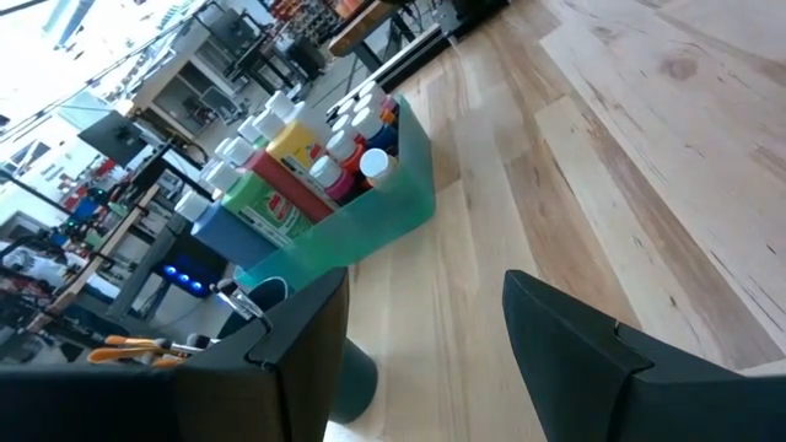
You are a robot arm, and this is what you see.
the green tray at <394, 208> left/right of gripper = Left.
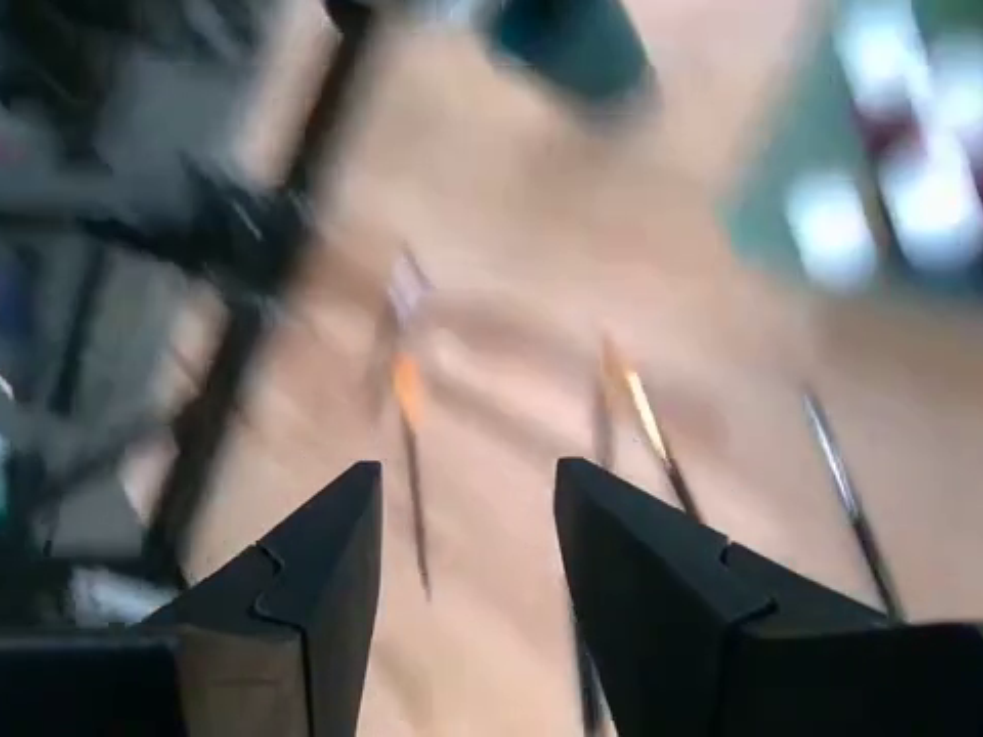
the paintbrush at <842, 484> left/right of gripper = Right.
